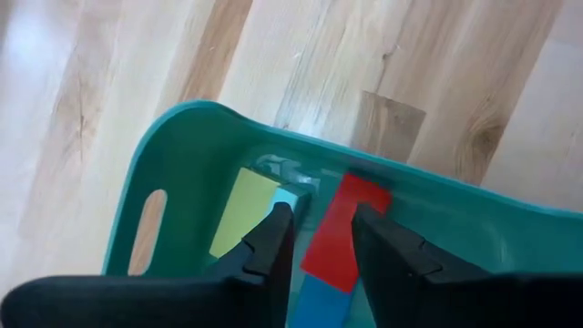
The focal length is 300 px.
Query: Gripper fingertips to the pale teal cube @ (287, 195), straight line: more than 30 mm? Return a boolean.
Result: true
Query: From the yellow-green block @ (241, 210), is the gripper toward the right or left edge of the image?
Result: right
